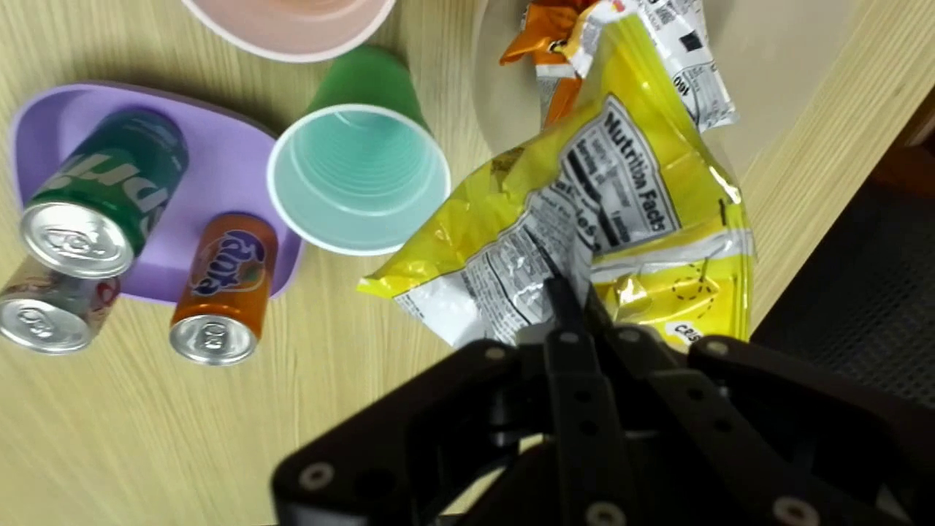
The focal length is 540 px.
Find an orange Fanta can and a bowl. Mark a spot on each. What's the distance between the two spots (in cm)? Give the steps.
Orange Fanta can: at (231, 269), depth: about 37.3 cm
Bowl: at (789, 95), depth: about 33.3 cm
Offset across the image: about 38.1 cm
Depth offset = 37.3 - 33.3 = 4.0 cm
Straight-line distance = sqrt(offset across the image^2 + depth offset^2) = sqrt(38.1^2 + 4.0^2) = 38.3 cm
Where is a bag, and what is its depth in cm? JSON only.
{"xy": [635, 175], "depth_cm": 14.9}
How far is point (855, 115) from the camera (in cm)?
40.7
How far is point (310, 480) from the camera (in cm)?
8.6
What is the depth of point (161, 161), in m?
0.334
